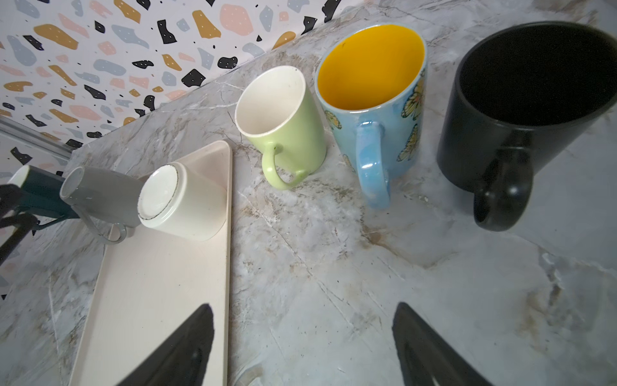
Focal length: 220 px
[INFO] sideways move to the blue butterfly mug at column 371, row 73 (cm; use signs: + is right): 6.3
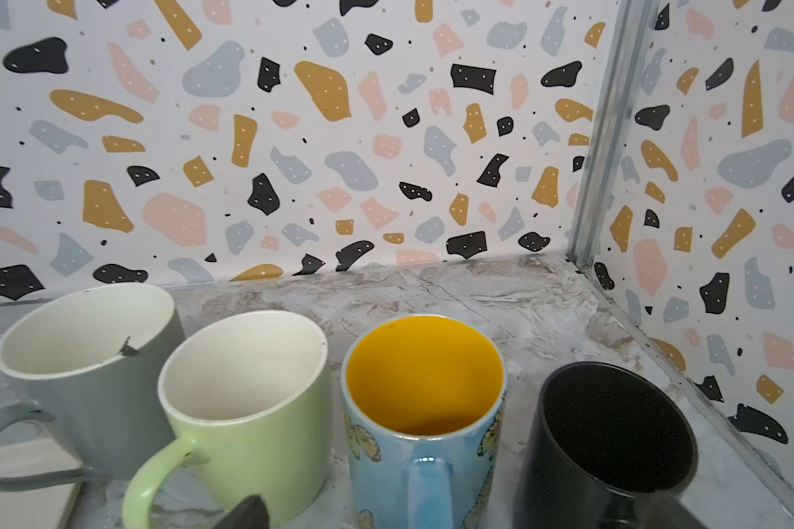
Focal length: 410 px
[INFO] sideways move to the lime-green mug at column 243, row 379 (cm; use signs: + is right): -13.2
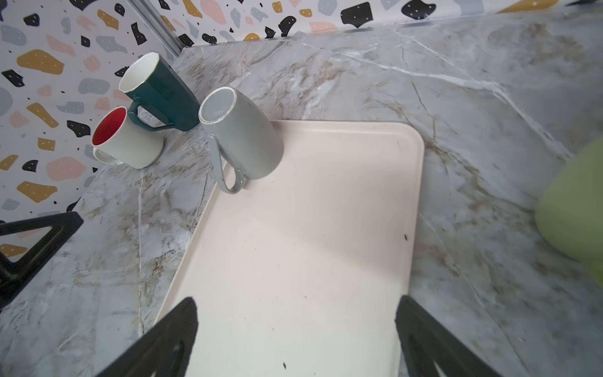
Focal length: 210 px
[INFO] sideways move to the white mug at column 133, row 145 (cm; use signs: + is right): -29.9
